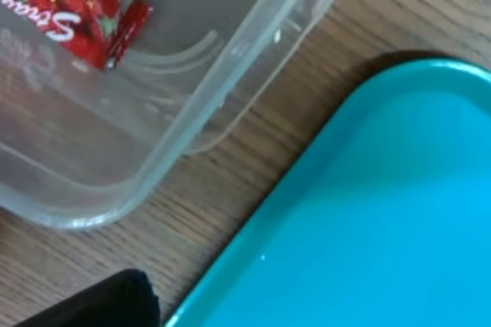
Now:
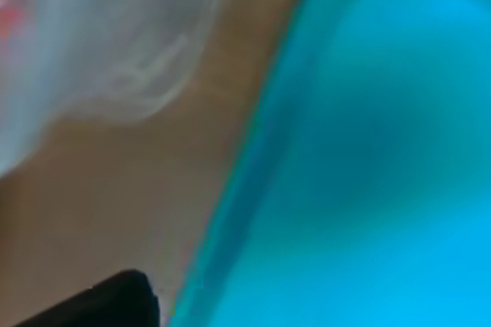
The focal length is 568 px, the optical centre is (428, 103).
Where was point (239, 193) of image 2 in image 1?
[249, 237]
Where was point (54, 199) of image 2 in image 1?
hidden
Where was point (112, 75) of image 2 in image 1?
[166, 111]
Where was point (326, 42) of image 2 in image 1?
[359, 125]
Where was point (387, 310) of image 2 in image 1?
out of view
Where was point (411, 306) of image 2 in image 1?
out of view
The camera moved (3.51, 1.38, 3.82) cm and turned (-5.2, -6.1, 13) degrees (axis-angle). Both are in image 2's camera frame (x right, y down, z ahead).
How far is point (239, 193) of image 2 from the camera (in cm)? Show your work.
In image 1: (249, 237)
Lens distortion: small
Without the rotation = (249, 237) rotated by (5.2, 6.1, -13) degrees = (343, 210)
Disparity in x = 343 − 239 = 104 px
Pixels from centre = 343 − 428 = -85 px
Depth = (focal length × move right − pixels from centre × move ahead) / disparity = (568 × 3.51 − (-85) × 3.82) / 104 = (1993.68 − (-324.7)) / 104 = 2318.38 / 104 = 22.3 cm
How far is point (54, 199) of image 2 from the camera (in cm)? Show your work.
In image 1: hidden, so can't triangulate
Estimated depth ≈ 22.8 cm
